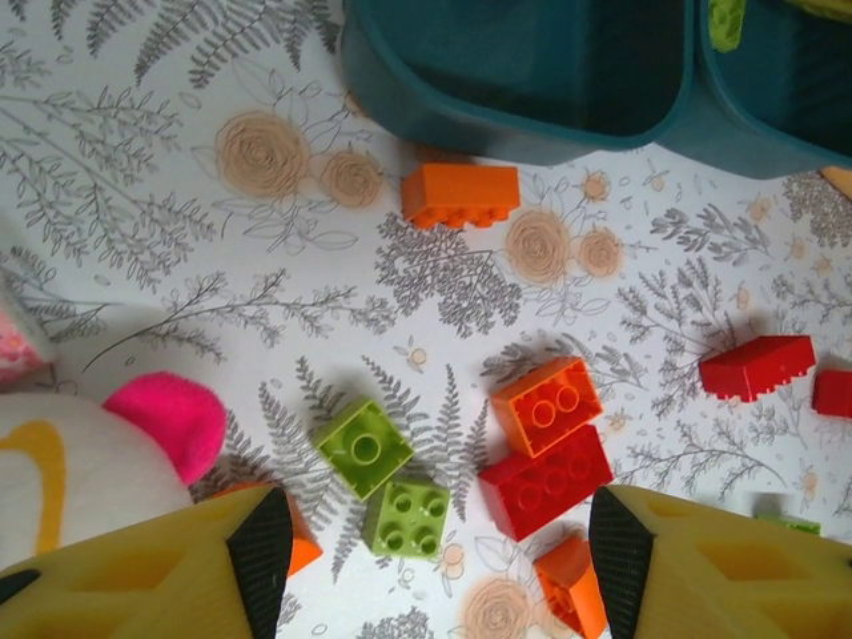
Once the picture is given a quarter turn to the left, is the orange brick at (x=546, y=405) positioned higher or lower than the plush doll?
higher
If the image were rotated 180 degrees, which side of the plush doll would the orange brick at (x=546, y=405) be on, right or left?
left
